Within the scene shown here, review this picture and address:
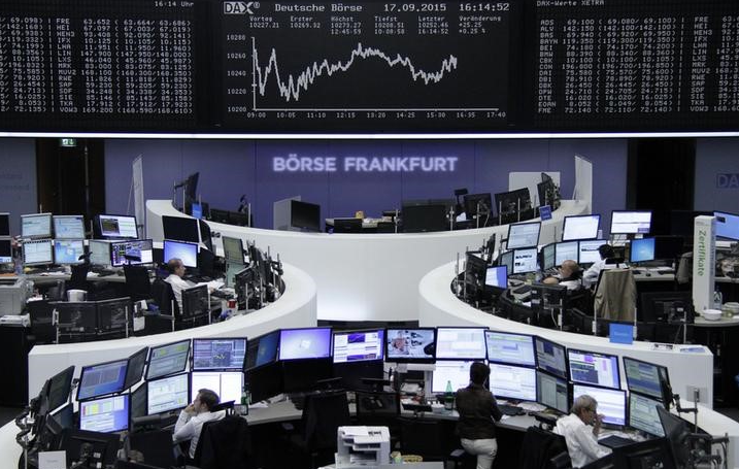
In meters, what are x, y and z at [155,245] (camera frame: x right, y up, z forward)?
(-2.67, -0.14, 14.07)

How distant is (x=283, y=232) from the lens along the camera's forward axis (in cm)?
1366

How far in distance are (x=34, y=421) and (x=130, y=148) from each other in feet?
36.4

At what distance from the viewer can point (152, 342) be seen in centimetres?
873

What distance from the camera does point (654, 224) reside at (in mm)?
15026

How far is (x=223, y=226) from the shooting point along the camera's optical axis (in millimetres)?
14073

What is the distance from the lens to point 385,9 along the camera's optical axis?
12.5 metres

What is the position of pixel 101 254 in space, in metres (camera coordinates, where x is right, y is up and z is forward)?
(-3.22, -0.24, 13.57)

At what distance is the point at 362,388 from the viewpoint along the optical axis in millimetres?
8938

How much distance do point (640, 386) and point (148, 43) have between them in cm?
702

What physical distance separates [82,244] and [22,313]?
2.74 m

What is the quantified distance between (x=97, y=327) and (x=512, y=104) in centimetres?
555

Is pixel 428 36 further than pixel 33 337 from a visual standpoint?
Yes

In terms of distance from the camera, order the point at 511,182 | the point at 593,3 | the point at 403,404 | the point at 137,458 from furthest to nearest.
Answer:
the point at 511,182
the point at 593,3
the point at 403,404
the point at 137,458

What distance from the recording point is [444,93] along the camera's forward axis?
1265 centimetres

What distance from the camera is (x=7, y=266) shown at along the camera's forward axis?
13123 millimetres

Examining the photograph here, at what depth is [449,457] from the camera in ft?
27.9

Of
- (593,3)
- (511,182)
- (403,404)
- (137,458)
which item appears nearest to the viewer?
(137,458)

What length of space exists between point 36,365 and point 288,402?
192 cm

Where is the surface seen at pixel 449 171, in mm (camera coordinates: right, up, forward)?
(1241, 970, 17420)

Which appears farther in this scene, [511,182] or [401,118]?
[511,182]

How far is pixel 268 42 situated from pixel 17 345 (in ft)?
14.1

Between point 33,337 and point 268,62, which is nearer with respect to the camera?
point 33,337
